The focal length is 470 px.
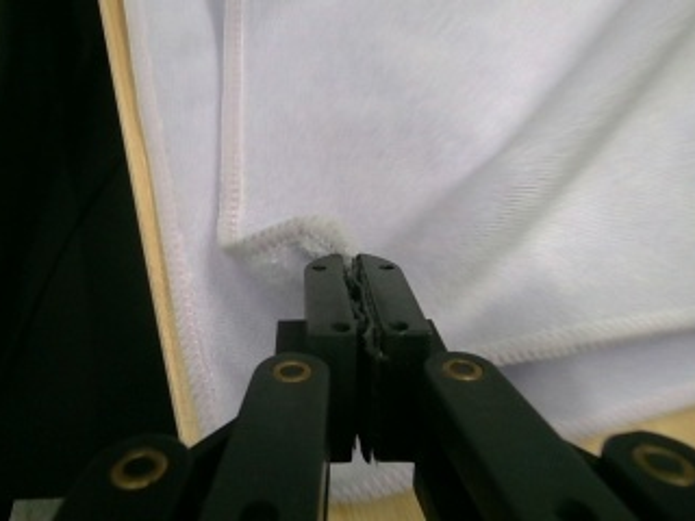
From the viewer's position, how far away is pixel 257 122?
6.83 inches

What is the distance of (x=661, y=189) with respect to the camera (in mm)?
192

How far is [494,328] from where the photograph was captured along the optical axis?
0.16 metres

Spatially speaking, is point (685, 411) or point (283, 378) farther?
point (685, 411)

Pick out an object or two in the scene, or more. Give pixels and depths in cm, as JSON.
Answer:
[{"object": "towel", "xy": [502, 140], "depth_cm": 18.7}]

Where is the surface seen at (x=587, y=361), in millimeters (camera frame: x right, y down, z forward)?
(83, 35, 171)

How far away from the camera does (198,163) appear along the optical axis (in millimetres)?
164

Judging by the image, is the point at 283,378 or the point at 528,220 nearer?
the point at 283,378

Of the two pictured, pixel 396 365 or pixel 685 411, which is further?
pixel 685 411

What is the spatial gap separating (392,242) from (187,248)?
0.232 ft

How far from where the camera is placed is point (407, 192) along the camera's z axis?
17.6 cm

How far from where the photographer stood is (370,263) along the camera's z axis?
4.62 inches

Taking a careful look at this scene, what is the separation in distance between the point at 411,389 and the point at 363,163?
111mm

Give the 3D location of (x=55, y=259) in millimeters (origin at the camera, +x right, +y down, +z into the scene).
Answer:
(-133, -1, 204)

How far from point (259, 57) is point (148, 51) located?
4.1cm

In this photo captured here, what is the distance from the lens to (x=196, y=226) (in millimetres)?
157

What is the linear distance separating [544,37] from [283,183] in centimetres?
12.5

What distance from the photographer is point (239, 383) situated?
0.446 feet
